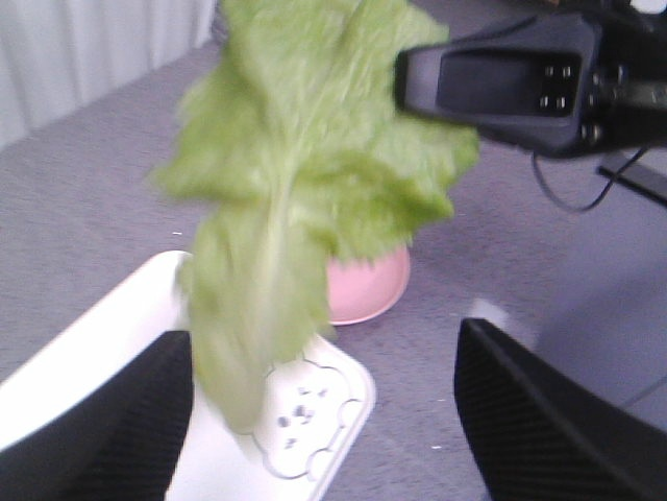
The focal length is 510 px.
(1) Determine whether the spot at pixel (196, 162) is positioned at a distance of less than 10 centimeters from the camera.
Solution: No.
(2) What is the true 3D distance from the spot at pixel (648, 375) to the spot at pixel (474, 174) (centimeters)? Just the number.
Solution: 74.6
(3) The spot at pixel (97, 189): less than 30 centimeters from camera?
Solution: No.
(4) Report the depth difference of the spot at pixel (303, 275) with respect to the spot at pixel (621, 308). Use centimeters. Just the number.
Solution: -90.8
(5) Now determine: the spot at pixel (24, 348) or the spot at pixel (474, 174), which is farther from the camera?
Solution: spot at pixel (474, 174)
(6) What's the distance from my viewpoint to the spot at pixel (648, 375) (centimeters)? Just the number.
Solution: 114.1
